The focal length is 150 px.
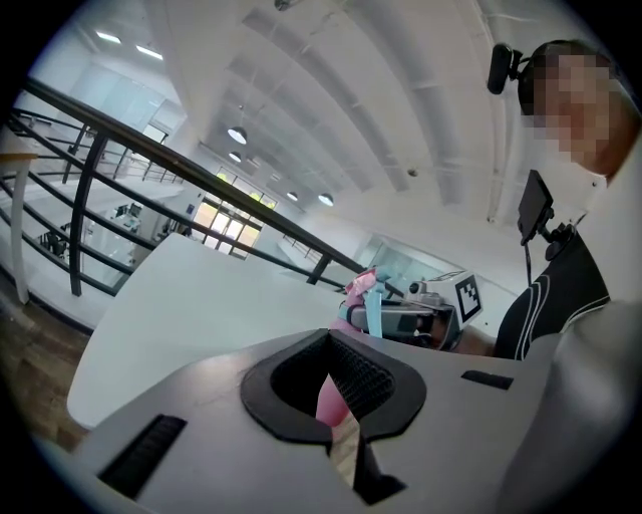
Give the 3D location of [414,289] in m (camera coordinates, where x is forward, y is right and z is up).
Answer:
(0.224, 0.149, -0.055)

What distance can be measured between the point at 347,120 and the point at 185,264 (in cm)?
418.9

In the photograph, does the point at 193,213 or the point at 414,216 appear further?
the point at 193,213

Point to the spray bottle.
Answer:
(365,298)

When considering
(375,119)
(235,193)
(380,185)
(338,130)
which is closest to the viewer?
(235,193)

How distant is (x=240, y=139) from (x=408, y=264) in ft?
21.650

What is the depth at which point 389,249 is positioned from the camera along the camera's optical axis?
234.78 inches

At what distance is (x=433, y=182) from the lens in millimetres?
3122

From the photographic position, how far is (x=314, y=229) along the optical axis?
6.790 meters

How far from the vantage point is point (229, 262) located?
1.907 feet

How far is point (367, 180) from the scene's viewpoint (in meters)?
4.962

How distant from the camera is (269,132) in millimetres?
4181

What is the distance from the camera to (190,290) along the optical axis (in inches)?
11.46

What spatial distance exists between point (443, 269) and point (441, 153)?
371.5 cm

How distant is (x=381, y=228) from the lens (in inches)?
182.26

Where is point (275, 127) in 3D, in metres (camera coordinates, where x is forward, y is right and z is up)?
(3.940, -1.586, 4.191)

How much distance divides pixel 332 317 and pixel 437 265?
208.39 inches

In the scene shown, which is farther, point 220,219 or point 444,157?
point 220,219
